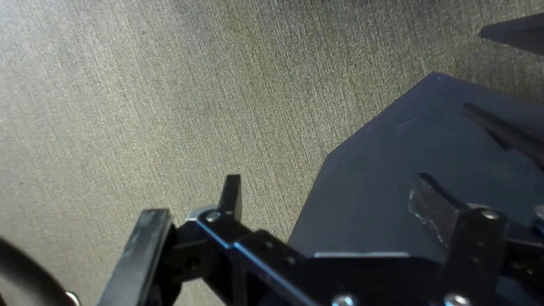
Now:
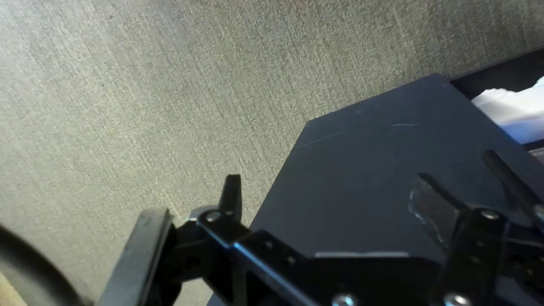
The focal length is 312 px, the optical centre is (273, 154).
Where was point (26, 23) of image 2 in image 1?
[58, 28]
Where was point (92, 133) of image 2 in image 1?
[106, 141]
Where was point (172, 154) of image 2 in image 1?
[183, 170]
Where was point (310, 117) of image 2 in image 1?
[328, 151]
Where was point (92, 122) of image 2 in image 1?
[107, 130]
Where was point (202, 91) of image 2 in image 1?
[223, 113]
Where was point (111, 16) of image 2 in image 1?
[144, 32]
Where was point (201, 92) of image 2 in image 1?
[222, 113]
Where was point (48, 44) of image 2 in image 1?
[77, 50]
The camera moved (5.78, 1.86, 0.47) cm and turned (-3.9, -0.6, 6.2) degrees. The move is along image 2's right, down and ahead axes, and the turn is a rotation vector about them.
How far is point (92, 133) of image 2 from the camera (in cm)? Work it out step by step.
Match in image 1: (106, 141)
Lens distortion: small
With the camera's turn undone = (106, 141) rotated by (3.9, 0.6, -6.2) degrees = (108, 138)
Disparity in x = 108 - 92 = 16 px
Pixels from centre = 108 - 273 = -165 px
Depth = (focal length × move right - pixels from centre × move ahead) / disparity = (312 × 5.78 - (-165) × 0.47) / 16 = (1803.36 - (-77.55)) / 16 = 1880.91 / 16 = 117.6 cm
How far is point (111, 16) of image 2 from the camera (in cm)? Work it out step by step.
Match in image 1: (144, 32)
Lens distortion: small
With the camera's turn undone = (144, 32) rotated by (3.9, 0.6, -6.2) degrees = (130, 23)
Disparity in x = 130 - 111 = 19 px
Pixels from centre = 130 - 273 = -143 px
Depth = (focal length × move right - pixels from centre × move ahead) / disparity = (312 × 5.78 - (-143) × 0.47) / 19 = (1803.36 - (-67.21)) / 19 = 1870.57 / 19 = 98.5 cm
